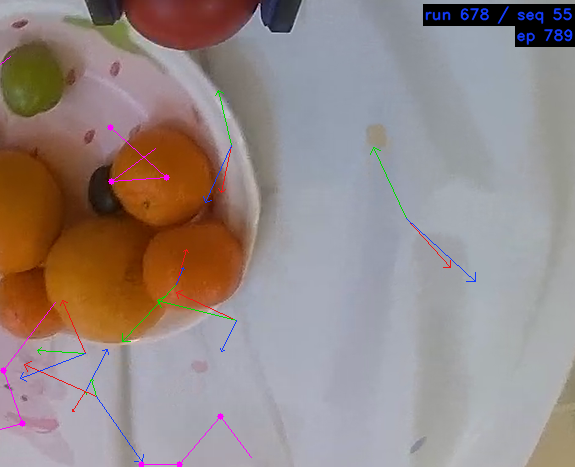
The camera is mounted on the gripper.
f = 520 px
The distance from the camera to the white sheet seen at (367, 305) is 25cm.
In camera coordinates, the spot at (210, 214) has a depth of 23cm.
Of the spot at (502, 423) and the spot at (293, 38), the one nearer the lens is the spot at (293, 38).
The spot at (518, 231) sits 23cm from the camera.
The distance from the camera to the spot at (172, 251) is 22cm.
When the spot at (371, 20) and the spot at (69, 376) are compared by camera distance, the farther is the spot at (69, 376).
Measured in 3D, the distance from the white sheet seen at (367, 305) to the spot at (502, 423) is 14cm.
